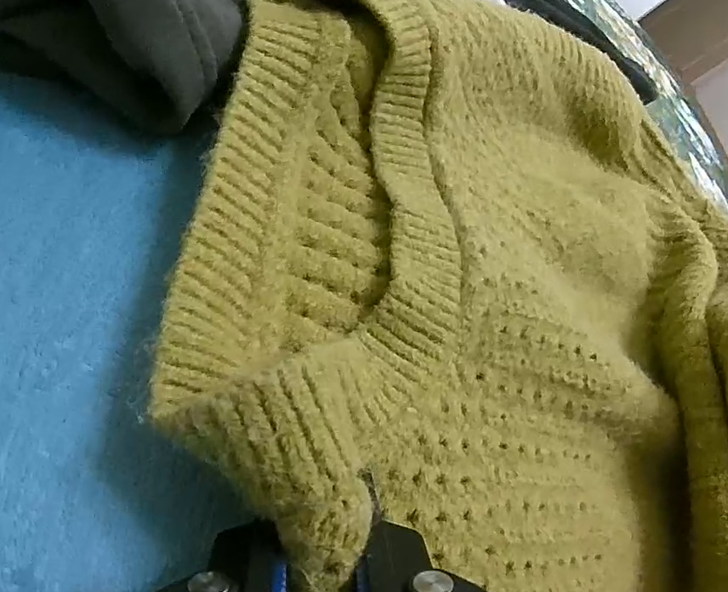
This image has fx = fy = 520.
Prompt: Compute the depth of the spot at pixel (31,589) in camera coordinates.
A) 13.7 cm
B) 4.0 cm
C) 7.4 cm
D) 25.2 cm
Response: C

Prompt: Based on this photo, what's the distance between the spot at pixel (613,473) and the spot at pixel (416,139)?
A) 12.8 cm
B) 22.8 cm
C) 40.7 cm
Response: A

Prompt: Depth of the spot at pixel (613,473) from the viewer?
A) 3.9 cm
B) 7.8 cm
C) 15.8 cm
Response: C

